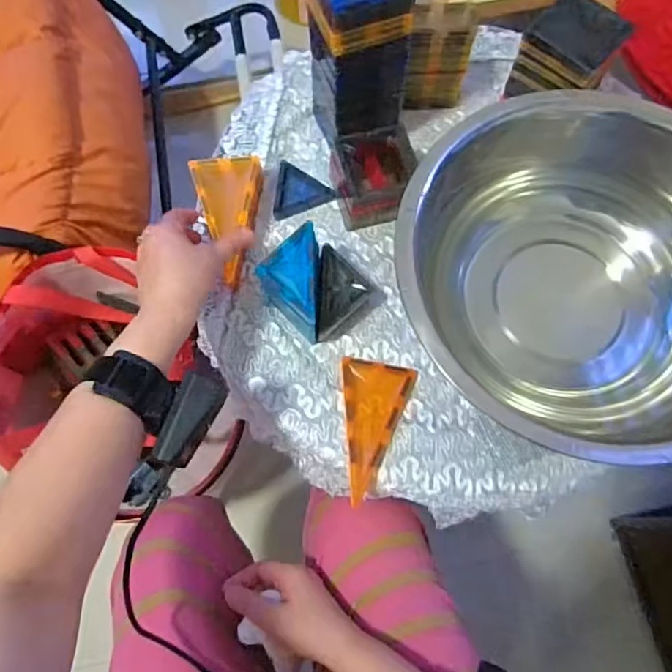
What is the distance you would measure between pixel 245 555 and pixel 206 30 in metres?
1.101

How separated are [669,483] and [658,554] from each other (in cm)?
22.0

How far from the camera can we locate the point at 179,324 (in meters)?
0.432

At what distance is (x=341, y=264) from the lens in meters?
0.550

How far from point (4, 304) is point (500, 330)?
0.592m

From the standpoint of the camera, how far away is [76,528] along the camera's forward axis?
14.00 inches

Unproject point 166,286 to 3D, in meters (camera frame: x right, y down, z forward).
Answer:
(-0.137, -0.040, 0.441)

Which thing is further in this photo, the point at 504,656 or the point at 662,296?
the point at 504,656

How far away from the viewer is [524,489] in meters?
0.503

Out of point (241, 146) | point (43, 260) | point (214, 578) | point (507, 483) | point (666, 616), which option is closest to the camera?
point (507, 483)

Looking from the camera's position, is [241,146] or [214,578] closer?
[214,578]

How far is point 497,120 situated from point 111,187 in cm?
60.6

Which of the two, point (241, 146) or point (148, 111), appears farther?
point (148, 111)

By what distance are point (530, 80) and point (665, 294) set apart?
0.836 feet

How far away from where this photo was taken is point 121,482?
39.4 centimetres

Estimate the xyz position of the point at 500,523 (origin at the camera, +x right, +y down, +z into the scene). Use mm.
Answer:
(341, 389, 1130)

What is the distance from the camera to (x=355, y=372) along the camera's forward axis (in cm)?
53.5

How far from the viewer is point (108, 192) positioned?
844 millimetres

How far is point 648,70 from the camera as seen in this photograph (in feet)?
2.380

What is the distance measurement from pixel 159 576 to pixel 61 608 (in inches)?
8.94

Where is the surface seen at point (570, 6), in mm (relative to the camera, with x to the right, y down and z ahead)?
(228, -320, 530)

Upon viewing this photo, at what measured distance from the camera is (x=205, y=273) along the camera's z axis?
45.9 cm

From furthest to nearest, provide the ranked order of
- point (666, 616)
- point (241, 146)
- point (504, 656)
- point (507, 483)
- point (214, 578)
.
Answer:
point (504, 656) → point (666, 616) → point (241, 146) → point (214, 578) → point (507, 483)
